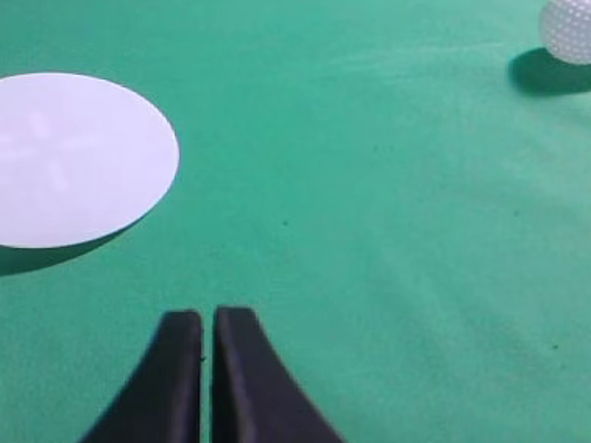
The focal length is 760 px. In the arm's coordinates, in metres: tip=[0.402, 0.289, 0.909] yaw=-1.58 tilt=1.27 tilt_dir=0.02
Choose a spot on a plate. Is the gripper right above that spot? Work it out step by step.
Plate: pixel (42, 159)
Where the gripper would land: below the image
Offset right in the image ~ -0.082 m
Offset up in the image ~ 0.195 m
Image right, in the arm's axes = (cos(yaw), sin(yaw)) = (cos(-1.58), sin(-1.58)) = (-0.009, -1.000)
Image up, in the arm's axes = (-sin(yaw), cos(yaw)) = (1.000, -0.009)
Move = offset right * image right + offset up * image up = -0.082 * (-0.009, -1.000) + 0.195 * (1.000, -0.009) = (0.196, 0.080) m
New position = tip + move = (0.402, 0.289) + (0.196, 0.080) = (0.598, 0.369) m
Length of the move = sqrt(0.196**2 + 0.080**2) = 0.212 m
Lined up (within 0.02 m)? 0.212 >= 0.02, so no
